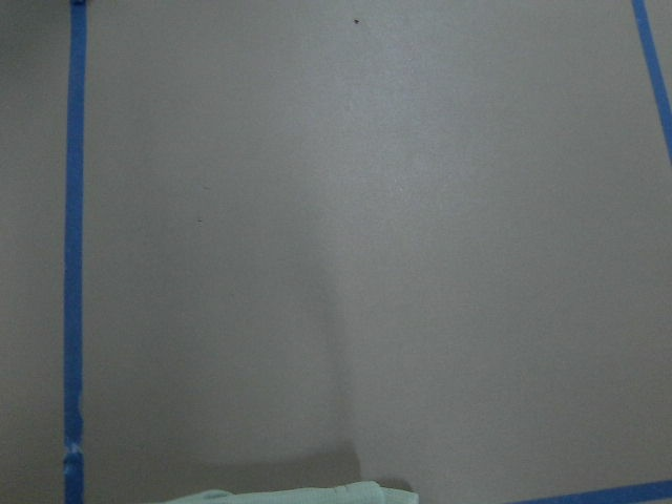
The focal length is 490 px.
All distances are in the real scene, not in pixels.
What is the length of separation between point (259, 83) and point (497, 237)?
186 millimetres

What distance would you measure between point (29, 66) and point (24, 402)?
210 mm

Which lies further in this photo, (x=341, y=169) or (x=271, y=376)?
(x=341, y=169)

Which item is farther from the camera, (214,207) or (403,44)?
(403,44)

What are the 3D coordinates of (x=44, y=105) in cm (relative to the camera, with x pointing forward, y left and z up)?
(30.8, 18.6, 9.2)

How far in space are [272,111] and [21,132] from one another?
0.157 m

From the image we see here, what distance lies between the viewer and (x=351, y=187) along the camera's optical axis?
0.313m

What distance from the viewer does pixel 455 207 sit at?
0.316 metres

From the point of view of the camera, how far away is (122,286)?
28.7 cm

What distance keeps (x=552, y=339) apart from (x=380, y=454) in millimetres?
128

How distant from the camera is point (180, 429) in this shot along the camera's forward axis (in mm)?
273

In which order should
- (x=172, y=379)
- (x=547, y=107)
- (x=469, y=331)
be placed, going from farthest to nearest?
(x=547, y=107)
(x=469, y=331)
(x=172, y=379)

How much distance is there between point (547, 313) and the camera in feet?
1.002

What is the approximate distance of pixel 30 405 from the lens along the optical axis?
0.268 metres

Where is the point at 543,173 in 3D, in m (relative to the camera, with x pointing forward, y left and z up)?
(0.326, -0.138, 0.052)

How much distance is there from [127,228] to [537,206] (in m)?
0.261

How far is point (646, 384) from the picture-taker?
30.1 cm

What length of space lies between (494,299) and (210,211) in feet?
0.608

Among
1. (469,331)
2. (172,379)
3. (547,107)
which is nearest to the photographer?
(172,379)

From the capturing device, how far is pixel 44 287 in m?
0.283

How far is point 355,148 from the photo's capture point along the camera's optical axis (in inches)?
12.56

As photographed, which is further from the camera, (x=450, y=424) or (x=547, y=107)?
(x=547, y=107)

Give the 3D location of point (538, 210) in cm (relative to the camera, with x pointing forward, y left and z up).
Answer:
(32.0, -13.2, 2.6)
